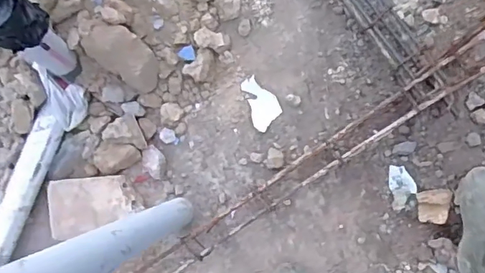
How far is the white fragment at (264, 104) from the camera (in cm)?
125.5
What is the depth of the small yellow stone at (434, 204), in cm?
118.1
